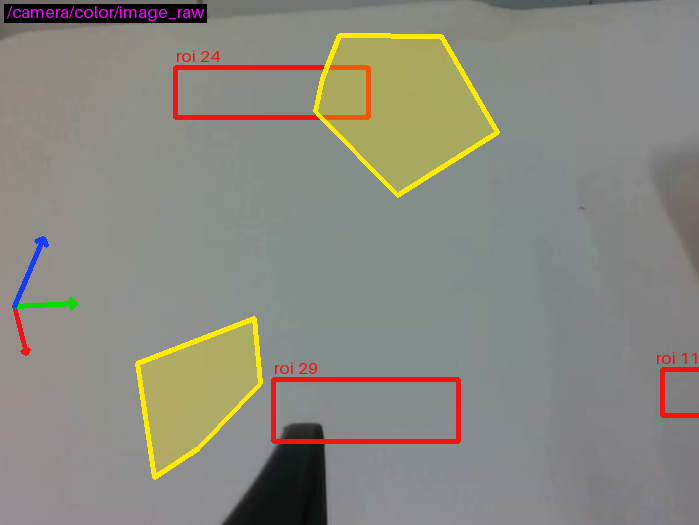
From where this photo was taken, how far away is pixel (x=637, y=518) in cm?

39.7

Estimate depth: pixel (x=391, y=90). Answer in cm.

66.0

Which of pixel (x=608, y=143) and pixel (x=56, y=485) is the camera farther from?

pixel (x=608, y=143)

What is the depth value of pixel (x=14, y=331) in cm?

49.3

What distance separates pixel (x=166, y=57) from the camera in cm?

70.5

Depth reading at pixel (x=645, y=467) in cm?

41.6

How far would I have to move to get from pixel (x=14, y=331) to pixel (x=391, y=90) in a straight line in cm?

37.0

